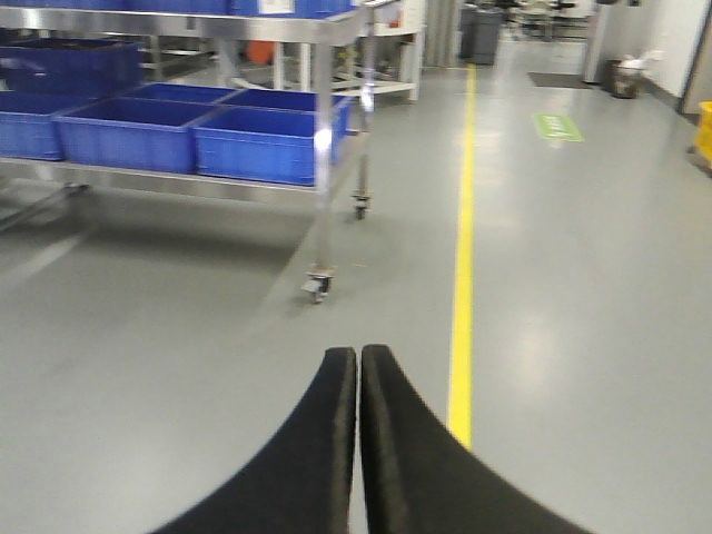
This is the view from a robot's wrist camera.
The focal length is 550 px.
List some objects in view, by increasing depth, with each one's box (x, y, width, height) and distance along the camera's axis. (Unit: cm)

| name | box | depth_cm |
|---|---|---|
| metal rack | [0, 0, 398, 303] | 152.2 |
| blue plastic bin | [195, 108, 120, 78] | 181.6 |
| blue plastic bin | [56, 98, 163, 76] | 183.6 |
| blue plastic bin | [0, 91, 87, 69] | 192.2 |
| blue plastic bin | [0, 39, 142, 59] | 222.3 |
| blue plastic bin | [220, 89, 133, 66] | 231.7 |
| blue plastic bin | [122, 83, 113, 20] | 234.5 |

